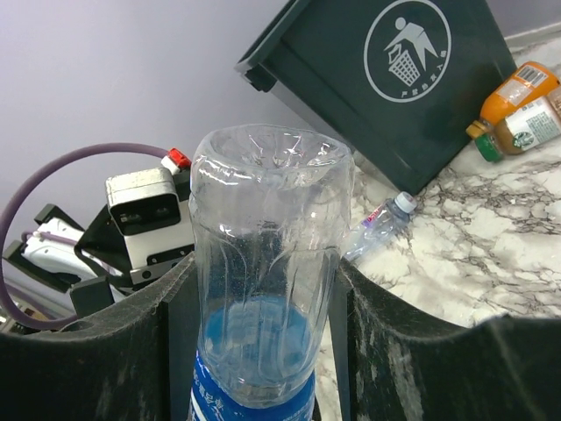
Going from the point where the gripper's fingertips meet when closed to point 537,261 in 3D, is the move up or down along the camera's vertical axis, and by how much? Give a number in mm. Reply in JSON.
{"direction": "down", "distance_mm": 33}

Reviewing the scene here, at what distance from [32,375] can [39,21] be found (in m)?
0.84

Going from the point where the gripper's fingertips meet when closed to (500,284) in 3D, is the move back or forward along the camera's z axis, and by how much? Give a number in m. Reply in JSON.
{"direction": "forward", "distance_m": 0.229}

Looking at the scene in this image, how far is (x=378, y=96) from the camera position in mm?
479

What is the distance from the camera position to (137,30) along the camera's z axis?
69.4cm

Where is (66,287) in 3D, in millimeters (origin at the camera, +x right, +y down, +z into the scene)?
(-323, 110, 506)

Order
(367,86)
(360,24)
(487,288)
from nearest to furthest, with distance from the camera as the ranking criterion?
(487,288) < (360,24) < (367,86)

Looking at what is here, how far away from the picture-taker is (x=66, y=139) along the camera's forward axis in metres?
0.71

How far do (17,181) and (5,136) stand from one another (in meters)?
0.09

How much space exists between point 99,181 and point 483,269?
72.9 centimetres

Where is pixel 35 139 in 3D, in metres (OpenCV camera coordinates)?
(-0.505, -0.151, 0.692)

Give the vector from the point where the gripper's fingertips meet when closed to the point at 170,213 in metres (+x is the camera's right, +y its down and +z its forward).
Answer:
(-0.071, -0.019, 0.086)

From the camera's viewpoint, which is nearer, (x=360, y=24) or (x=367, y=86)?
(x=360, y=24)

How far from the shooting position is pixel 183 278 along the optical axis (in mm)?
114

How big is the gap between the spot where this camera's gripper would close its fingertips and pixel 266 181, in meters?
0.04

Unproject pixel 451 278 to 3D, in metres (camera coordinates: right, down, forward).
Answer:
(0.212, 0.082, 0.430)

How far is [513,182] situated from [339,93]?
25.7 cm

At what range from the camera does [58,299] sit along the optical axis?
0.75 m

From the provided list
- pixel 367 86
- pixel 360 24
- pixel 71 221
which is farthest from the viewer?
pixel 71 221

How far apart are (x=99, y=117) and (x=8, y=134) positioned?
0.17 meters

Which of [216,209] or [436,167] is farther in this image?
[436,167]

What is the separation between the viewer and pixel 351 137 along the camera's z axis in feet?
1.64

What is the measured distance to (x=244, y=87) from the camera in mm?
782

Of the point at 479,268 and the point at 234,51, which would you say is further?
the point at 234,51

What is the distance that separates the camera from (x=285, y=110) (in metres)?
0.82

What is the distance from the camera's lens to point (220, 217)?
0.13m

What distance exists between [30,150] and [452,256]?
80.2 cm
